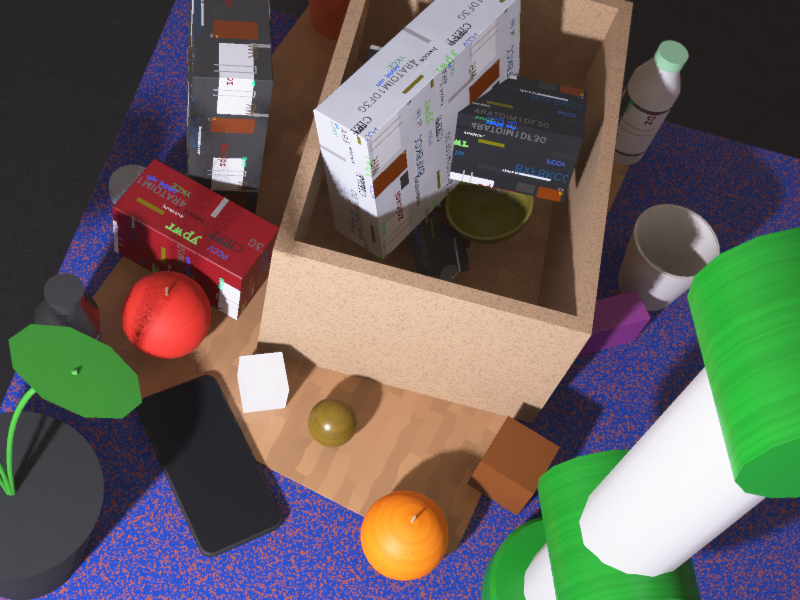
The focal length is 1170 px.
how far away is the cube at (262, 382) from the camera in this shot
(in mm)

1002 millimetres or so.

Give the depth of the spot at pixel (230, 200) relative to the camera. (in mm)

1097 millimetres or so.

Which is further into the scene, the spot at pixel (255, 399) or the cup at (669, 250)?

the cup at (669, 250)

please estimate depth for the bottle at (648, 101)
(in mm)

Depth: 1163 millimetres.

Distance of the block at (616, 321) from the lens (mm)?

It's about 1092 millimetres away.

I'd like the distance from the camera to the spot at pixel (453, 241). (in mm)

It's about 1101 millimetres away.

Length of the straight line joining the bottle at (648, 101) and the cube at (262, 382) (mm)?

Approximately 480 millimetres.

